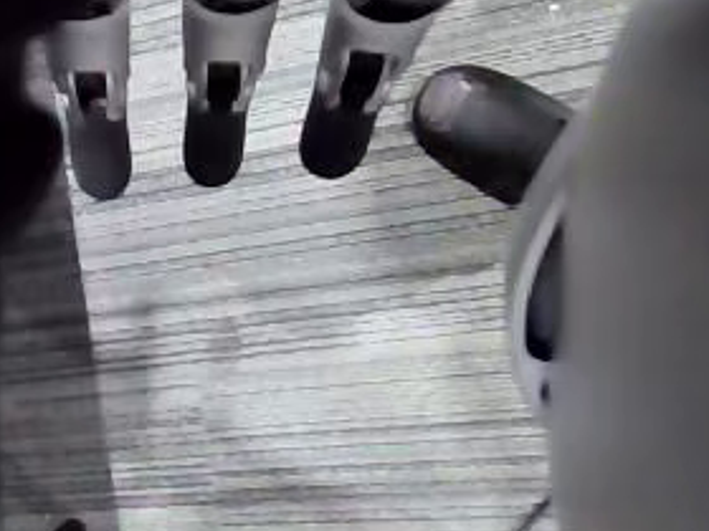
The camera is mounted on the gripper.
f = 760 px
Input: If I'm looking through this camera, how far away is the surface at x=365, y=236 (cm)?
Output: 56.4 centimetres
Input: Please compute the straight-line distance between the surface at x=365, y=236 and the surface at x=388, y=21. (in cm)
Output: 43.4 centimetres
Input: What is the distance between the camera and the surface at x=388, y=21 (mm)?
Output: 131 millimetres
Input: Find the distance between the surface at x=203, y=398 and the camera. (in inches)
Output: 23.0 inches
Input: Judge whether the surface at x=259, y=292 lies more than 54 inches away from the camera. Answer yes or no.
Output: No
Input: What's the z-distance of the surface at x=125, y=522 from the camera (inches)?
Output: 23.6 inches
